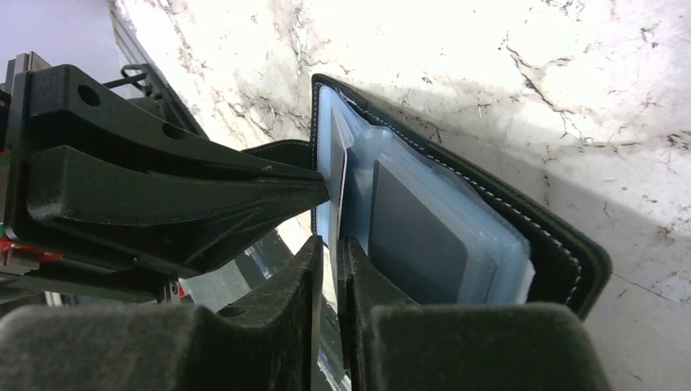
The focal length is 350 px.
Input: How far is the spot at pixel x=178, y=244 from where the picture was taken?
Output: Estimated at 16.2 cm.
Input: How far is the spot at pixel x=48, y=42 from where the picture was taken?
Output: Estimated at 55.4 cm.
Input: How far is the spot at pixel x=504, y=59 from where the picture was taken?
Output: Estimated at 10.8 cm.
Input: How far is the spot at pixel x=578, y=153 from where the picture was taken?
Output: Estimated at 9.9 cm.
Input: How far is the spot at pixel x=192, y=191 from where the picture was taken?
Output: Estimated at 13.9 cm.
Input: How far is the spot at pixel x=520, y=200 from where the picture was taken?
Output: Estimated at 10.3 cm.
